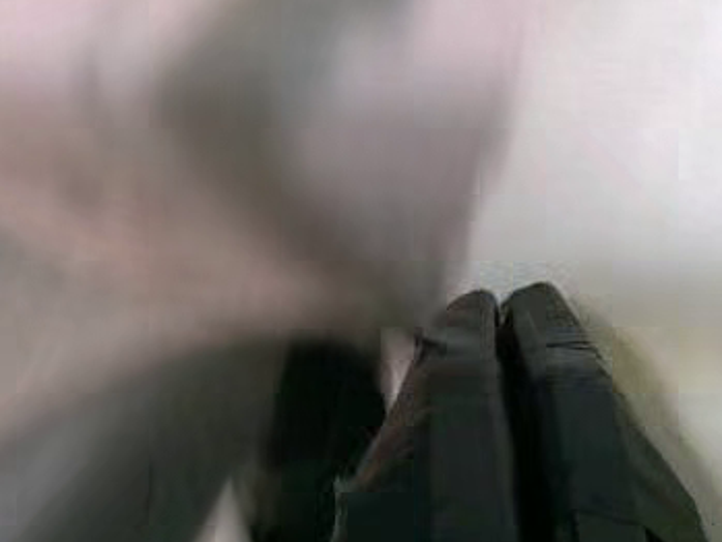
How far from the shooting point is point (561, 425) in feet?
0.243

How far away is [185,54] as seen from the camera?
0.304 m

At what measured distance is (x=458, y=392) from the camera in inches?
2.90

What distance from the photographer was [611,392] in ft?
0.241

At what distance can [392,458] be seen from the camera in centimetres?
7.1

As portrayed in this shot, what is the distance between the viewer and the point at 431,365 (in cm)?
7.8

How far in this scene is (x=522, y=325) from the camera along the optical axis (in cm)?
8.6

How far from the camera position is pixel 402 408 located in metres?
0.080

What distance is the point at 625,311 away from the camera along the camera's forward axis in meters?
0.098
